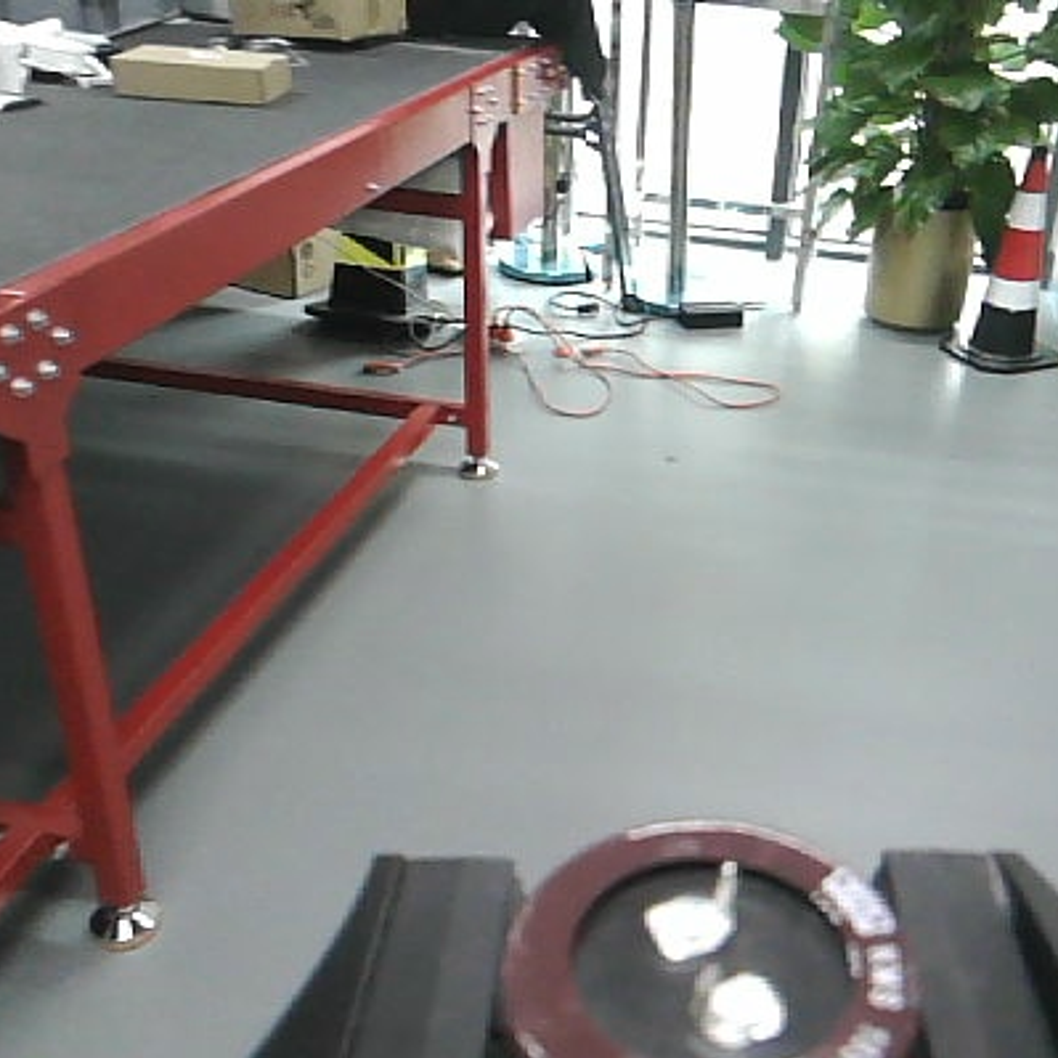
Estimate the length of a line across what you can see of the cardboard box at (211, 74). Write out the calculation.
Actual size ~ 25.3 cm
Opposite edges: (112, 69), (289, 79)
Size in the image = sqrt((289 - 112)**2 + (79 - 69)**2) = 177 px
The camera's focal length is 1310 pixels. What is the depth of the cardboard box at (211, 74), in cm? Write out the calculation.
Distance from the camera = focal length * actual size / size in the image = 1310 * 25.3 / 177 = 187.2 cm
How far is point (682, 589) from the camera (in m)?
2.290
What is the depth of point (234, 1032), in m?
1.432
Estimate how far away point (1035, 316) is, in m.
3.351
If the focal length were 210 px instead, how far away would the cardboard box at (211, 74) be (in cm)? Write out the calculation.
Distance from the camera = focal length * actual size / size in the image = 210 * 25.3 / 177 = 30.0 cm
